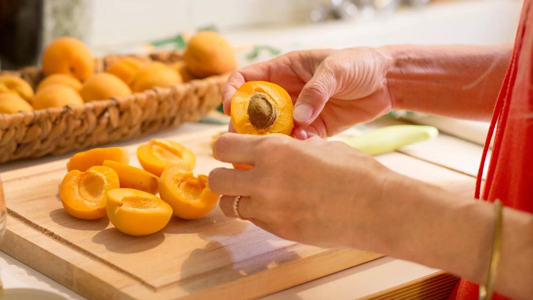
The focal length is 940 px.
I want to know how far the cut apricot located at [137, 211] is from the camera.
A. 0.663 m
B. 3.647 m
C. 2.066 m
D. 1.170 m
A. 0.663 m
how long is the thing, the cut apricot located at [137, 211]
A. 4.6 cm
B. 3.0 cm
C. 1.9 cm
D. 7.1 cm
A. 4.6 cm
